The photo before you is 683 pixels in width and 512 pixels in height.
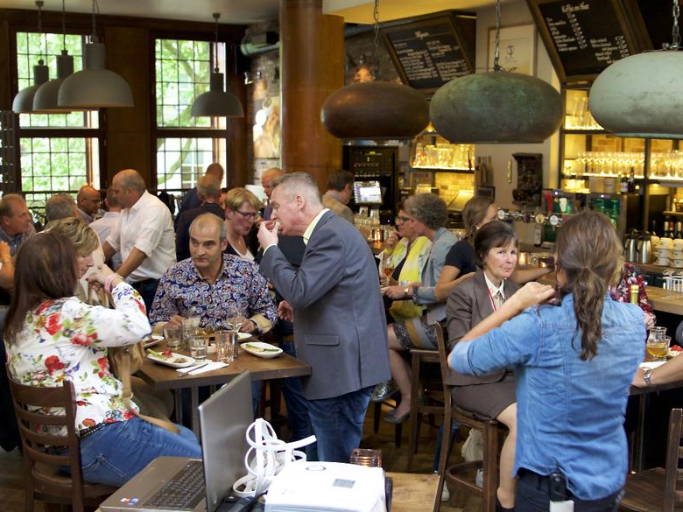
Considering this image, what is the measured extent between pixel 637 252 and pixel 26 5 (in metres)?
8.71

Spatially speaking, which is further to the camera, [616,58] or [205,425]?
[616,58]

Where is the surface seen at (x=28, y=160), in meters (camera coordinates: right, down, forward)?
(-4.41, -1.34, 13.27)

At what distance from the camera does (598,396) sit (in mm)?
2595

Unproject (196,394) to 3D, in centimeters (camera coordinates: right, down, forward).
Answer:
(-64, 61, 413)

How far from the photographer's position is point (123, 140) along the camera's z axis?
44.0 feet

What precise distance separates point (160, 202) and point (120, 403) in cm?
337

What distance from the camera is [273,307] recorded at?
4.97 meters

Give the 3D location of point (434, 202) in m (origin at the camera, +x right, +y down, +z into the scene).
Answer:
(0.57, -0.33, 5.67)

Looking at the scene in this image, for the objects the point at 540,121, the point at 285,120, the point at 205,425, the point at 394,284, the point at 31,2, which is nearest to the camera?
the point at 205,425

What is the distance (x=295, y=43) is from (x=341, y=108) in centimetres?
295

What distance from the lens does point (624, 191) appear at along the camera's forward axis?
8.09 metres

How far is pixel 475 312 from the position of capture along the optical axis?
419 cm

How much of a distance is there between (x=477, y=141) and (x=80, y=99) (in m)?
3.13

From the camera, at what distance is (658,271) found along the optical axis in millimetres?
7012

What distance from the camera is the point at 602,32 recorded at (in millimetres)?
8010

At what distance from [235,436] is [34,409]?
5.60 ft

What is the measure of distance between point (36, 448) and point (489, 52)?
7201mm

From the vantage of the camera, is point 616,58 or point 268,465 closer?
point 268,465

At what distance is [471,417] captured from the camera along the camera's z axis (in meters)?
4.07

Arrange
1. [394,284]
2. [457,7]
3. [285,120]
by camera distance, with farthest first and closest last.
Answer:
1. [457,7]
2. [285,120]
3. [394,284]

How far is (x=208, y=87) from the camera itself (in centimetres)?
1414
